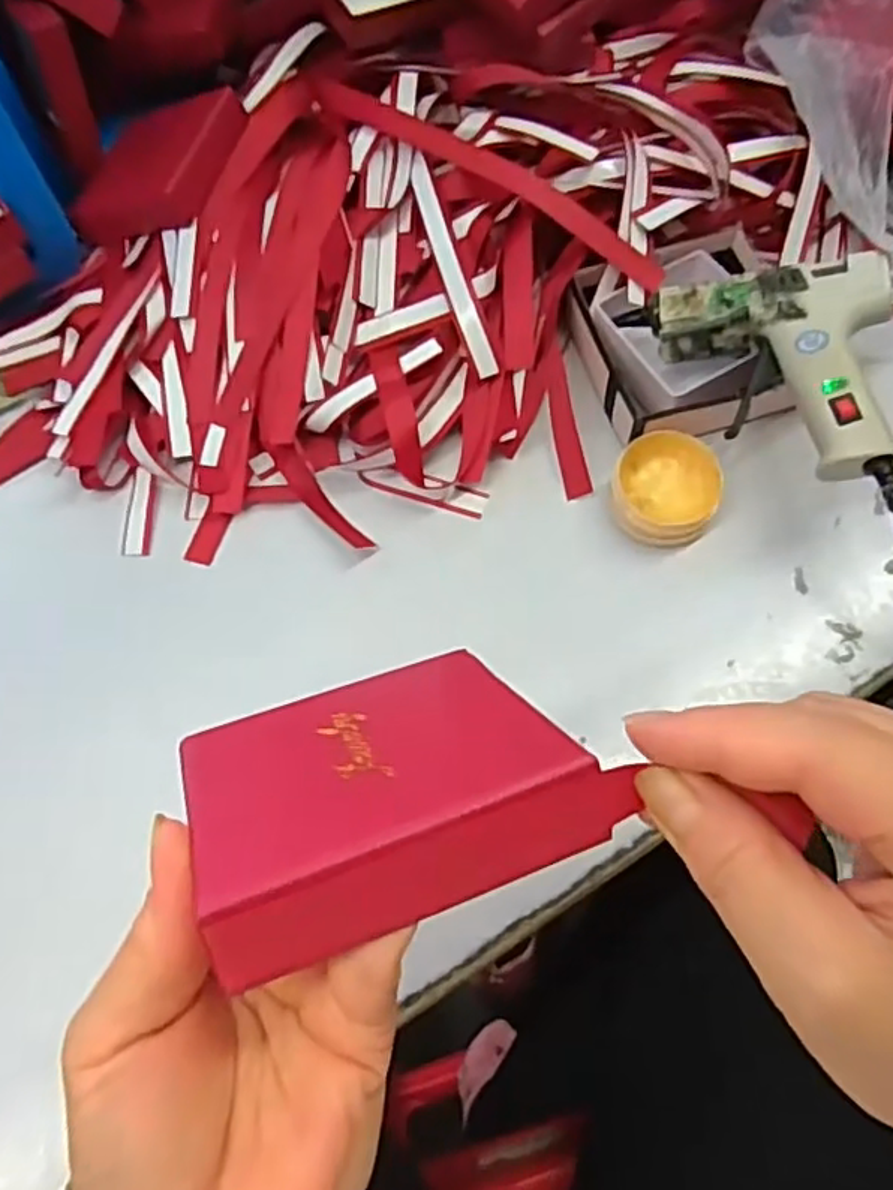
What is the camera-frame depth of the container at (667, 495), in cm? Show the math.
Edges: (667, 429), (667, 547)
Real span parallel to the image plane ≈ 5.9 cm
Apparent span = 547 − 429 = 118 px
Focal length ≈ 860 px
Distance from the camera = focal length × real span / apparent span = 860 × 5.9 / 118 = 43.0 cm
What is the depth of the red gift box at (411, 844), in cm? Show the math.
Edges: (200, 925), (635, 768)
Real span parallel to the image plane ≈ 11.5 cm
Apparent span = √((635 − 200)² + (925 − 768)²) = 462 px
Distance from the camera = focal length × real span / apparent span = 860 × 11.5 / 462 = 21.4 cm
